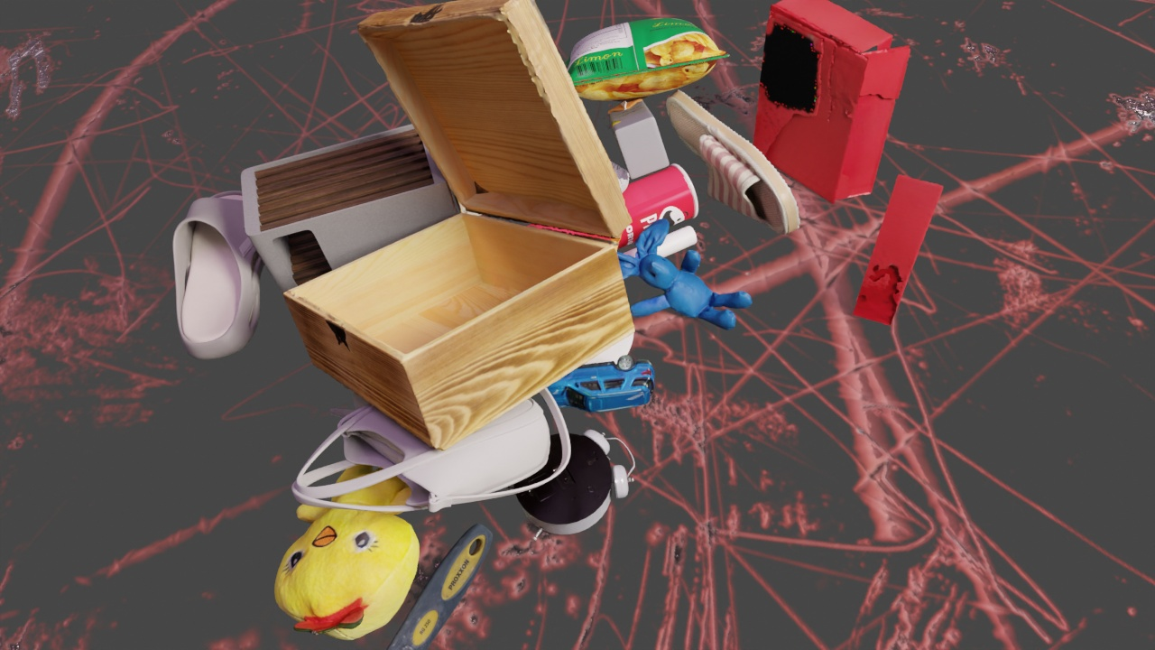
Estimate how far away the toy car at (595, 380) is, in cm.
85.3
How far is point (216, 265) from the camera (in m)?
0.96
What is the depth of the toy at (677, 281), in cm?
91.4
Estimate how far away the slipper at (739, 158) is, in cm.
99.3
